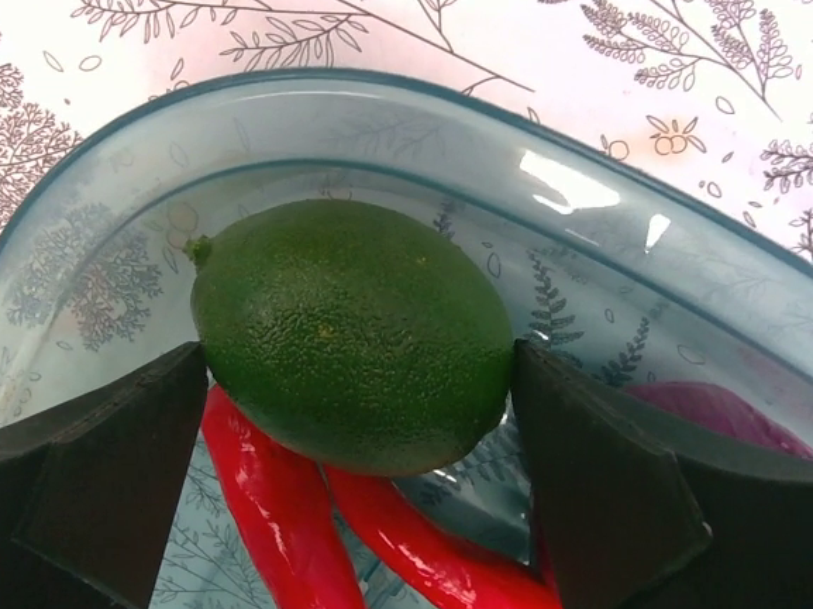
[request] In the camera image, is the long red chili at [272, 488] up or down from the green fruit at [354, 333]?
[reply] Down
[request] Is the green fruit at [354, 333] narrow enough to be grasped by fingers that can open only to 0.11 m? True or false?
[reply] True
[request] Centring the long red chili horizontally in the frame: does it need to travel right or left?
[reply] Right
